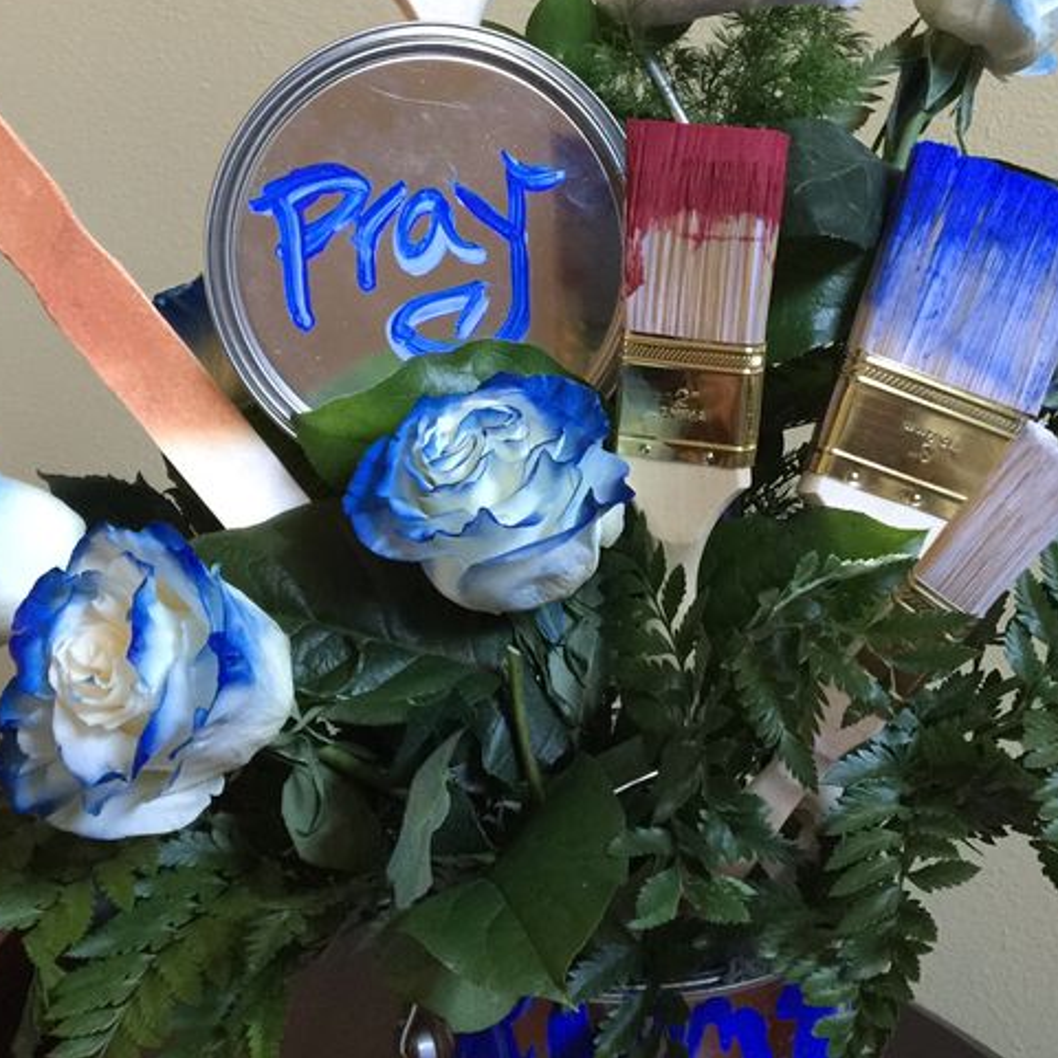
Q: Edge to edge, how wide is the brush with red paint on bristles at (693, 320)?
(A) 7.3 cm (B) 4.8 cm (C) 3.2 cm
A: B
Q: What's the brush with blue bristles at (953, 337)'s width?
(A) 13.2 cm (B) 7.1 cm
A: B
Q: Does the paint can lid have a width larger than 7 cm?
(A) Yes (B) No
A: A
Q: So how far is the brush with blue bristles at (953, 337) from the brush with red paint on bristles at (693, 320)?
(A) 17.8 cm (B) 9.2 cm
A: B
